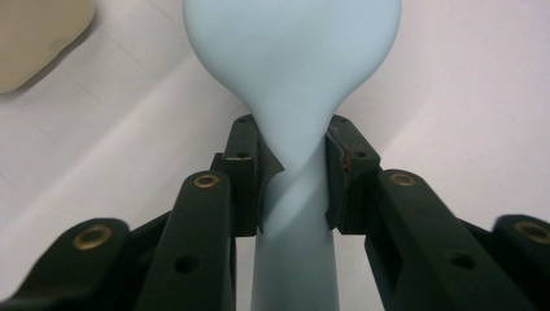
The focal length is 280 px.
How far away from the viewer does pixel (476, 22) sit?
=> The depth is 16.2 cm.
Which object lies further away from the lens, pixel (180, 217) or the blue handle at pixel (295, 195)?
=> The blue handle at pixel (295, 195) is deeper.
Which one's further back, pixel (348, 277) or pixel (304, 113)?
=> That's pixel (348, 277).
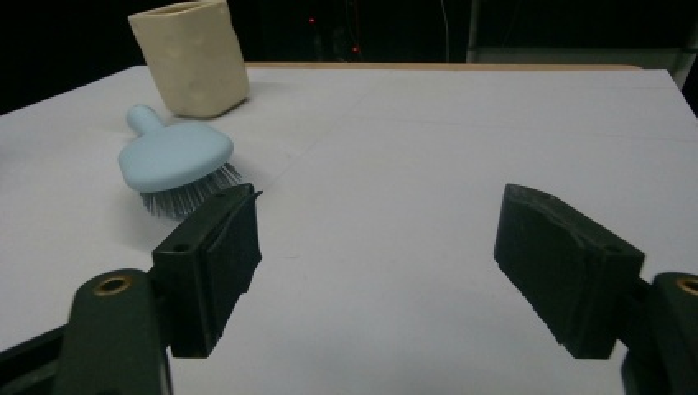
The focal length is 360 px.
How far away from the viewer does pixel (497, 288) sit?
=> The depth is 16.5 cm.
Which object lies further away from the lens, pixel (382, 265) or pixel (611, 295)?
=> Pixel (382, 265) is deeper.
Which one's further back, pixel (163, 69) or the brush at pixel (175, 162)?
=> That's pixel (163, 69).
